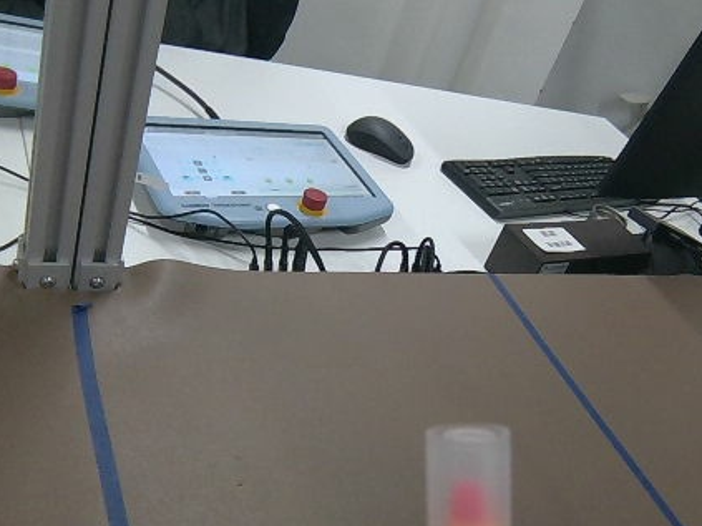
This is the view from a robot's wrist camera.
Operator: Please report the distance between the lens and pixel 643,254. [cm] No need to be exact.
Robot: 103 cm
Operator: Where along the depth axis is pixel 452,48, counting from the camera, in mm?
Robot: 2567 mm
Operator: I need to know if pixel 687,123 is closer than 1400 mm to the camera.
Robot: yes
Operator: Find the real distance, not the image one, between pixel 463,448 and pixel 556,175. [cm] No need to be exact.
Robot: 121 cm
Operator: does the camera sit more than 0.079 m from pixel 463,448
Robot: yes
